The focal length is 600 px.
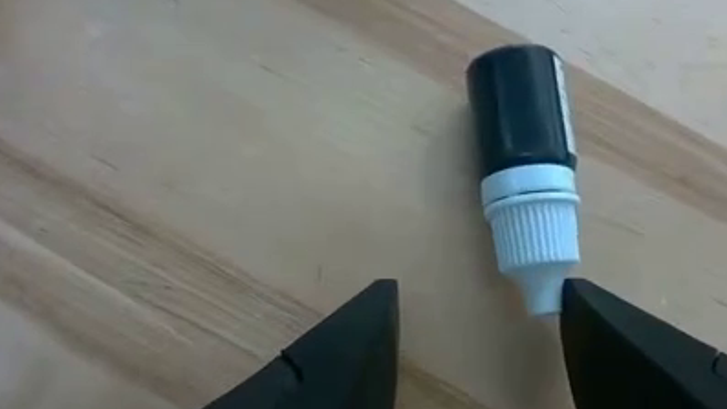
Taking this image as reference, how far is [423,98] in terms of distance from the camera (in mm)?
122

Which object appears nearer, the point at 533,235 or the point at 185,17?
the point at 533,235

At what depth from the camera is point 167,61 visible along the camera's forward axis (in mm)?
125

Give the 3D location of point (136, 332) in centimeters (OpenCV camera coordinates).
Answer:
(-3.9, 2.3, 10.9)

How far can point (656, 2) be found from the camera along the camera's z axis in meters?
0.129

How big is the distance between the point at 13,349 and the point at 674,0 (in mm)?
150

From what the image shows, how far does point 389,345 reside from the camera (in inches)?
3.64

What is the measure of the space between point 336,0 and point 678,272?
0.090m

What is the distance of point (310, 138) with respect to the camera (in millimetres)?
120

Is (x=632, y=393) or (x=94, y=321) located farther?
(x=94, y=321)

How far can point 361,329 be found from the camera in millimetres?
84

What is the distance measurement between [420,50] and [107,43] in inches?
2.48

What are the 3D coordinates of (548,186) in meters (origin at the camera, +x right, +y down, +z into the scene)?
(0.032, -0.003, 0.100)

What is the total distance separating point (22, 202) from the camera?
117 millimetres

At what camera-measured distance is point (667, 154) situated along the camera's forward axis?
0.118m

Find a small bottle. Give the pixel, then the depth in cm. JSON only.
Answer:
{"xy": [522, 158], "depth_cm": 10.2}
